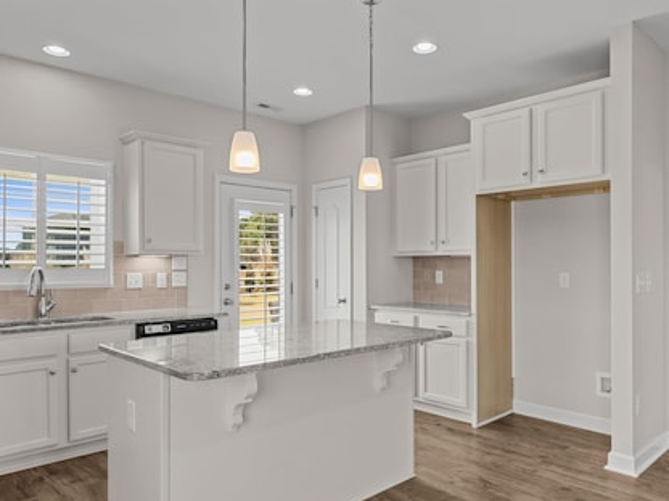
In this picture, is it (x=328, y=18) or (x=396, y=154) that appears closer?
(x=328, y=18)

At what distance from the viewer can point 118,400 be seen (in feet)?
8.66

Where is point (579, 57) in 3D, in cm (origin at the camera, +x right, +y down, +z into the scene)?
(182, -143, 401)

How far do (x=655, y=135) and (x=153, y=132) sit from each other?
157 inches

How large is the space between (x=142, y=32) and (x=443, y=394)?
3.63m

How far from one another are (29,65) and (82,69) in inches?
13.9

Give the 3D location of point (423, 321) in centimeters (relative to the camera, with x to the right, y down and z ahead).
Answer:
(80, 64, 481)

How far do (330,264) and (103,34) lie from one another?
9.41ft

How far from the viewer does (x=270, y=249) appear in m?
5.67

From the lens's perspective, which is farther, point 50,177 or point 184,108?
point 184,108

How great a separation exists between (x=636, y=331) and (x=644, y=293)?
299 mm

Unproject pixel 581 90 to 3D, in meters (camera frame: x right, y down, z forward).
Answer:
(1.71, -1.11, 3.74)

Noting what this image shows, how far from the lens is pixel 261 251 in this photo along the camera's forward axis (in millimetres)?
5592

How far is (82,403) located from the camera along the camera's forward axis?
3.89 metres

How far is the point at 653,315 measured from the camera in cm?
373

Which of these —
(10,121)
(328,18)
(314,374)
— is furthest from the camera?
(10,121)

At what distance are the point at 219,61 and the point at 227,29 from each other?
1.86ft

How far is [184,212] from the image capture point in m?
4.69

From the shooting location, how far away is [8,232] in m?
4.05

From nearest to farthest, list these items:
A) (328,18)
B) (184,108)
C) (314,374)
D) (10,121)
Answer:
1. (314,374)
2. (328,18)
3. (10,121)
4. (184,108)

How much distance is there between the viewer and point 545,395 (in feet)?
15.2

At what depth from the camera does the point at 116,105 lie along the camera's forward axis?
466cm
